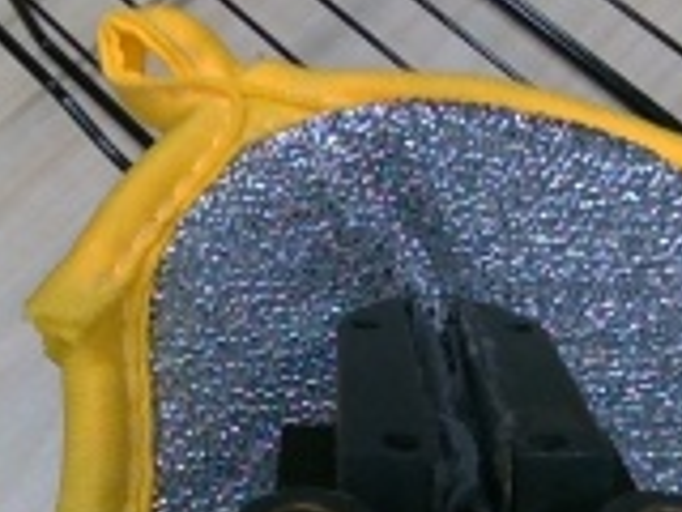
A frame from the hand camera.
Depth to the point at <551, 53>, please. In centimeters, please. 27.4
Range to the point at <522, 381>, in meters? 0.094
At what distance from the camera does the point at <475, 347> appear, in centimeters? 10.6
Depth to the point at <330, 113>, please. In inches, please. 6.3
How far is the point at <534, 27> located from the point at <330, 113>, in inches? 5.4
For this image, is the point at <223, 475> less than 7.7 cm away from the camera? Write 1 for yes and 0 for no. 0
